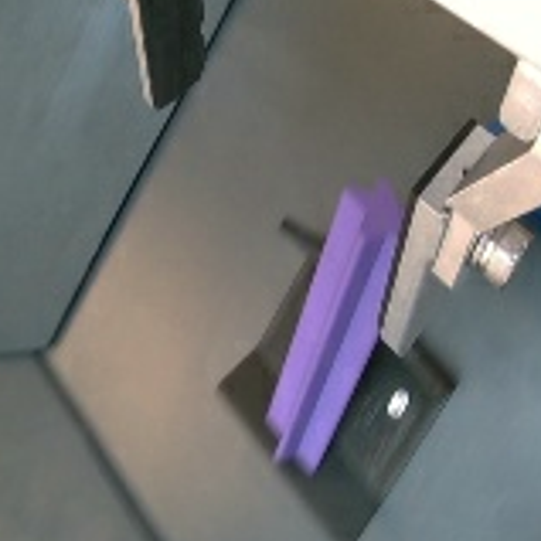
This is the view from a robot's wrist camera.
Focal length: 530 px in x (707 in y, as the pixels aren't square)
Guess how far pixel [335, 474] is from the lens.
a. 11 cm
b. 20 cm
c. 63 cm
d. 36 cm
d

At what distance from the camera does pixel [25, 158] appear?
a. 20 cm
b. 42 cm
b

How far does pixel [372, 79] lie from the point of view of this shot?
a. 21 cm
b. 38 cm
b

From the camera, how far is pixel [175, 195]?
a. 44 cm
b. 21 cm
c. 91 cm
a

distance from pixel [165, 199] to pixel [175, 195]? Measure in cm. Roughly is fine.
1 cm

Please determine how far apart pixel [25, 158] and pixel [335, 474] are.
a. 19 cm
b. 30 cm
b

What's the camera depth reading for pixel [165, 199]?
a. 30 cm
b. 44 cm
b

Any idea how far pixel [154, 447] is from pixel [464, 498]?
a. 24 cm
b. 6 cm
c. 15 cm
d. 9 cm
a

